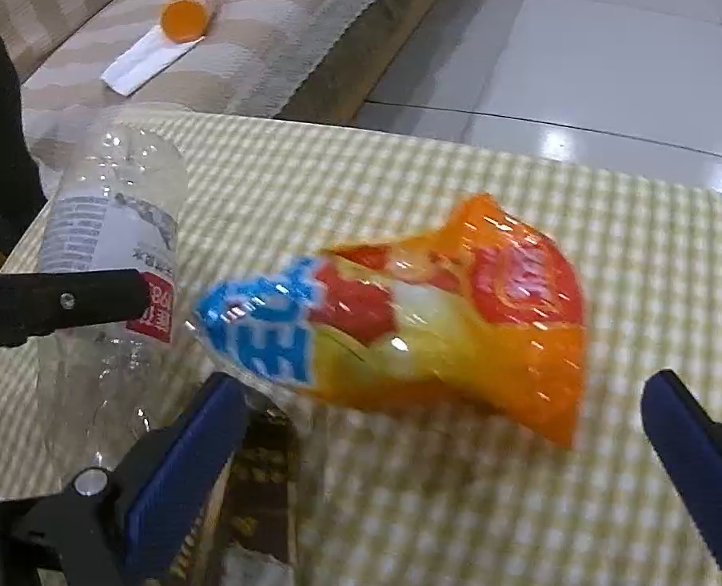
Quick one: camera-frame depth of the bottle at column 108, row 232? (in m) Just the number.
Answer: 0.163
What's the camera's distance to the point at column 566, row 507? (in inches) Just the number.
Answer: 5.8
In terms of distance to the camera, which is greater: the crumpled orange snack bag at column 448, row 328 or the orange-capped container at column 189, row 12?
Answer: orange-capped container
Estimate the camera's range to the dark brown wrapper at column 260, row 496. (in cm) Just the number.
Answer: 16.1
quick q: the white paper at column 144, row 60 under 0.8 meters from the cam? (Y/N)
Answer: Y
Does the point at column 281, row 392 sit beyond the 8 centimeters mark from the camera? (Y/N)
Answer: Y
